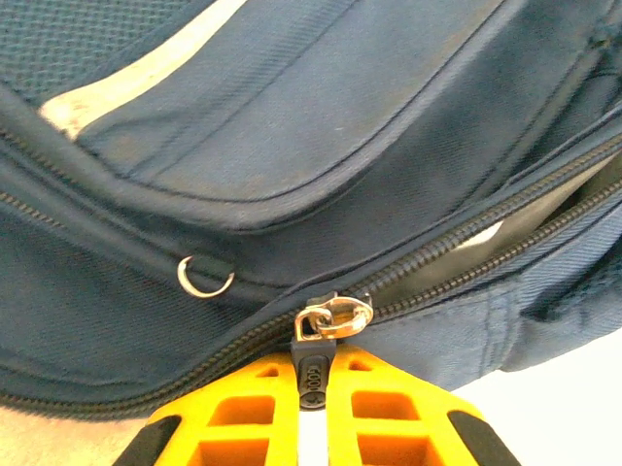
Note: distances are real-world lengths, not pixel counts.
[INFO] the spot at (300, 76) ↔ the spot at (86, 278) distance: 79 millimetres
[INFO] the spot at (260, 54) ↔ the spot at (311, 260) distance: 58 millimetres
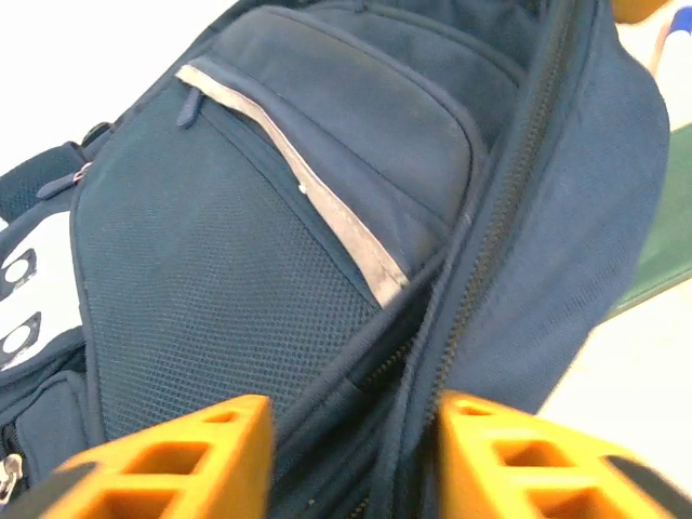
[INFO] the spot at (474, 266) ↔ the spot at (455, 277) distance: 4 millimetres
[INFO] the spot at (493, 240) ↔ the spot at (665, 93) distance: 280 millimetres
